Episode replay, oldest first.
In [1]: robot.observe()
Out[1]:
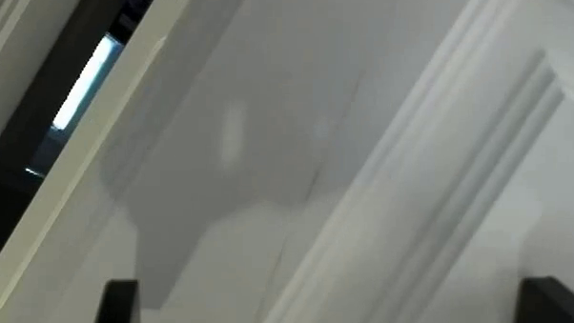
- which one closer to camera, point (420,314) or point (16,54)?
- point (420,314)
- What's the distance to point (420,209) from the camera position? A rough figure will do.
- 6 inches
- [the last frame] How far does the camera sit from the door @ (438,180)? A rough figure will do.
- 6 inches
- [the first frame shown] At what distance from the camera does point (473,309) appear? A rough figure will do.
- 6 inches
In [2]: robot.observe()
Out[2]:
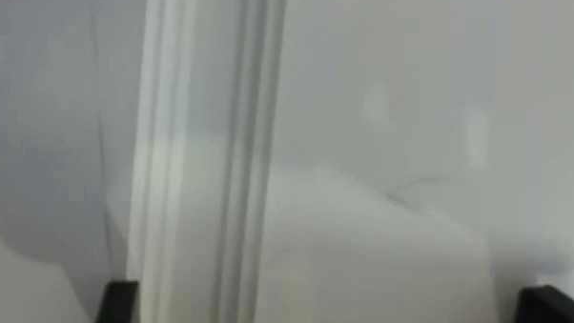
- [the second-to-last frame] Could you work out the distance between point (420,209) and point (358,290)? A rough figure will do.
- 1 inch
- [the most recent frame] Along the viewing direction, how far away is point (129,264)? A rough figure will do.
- 6 inches
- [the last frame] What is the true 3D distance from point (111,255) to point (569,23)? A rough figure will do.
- 4 inches
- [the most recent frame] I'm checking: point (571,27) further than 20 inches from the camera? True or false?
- false
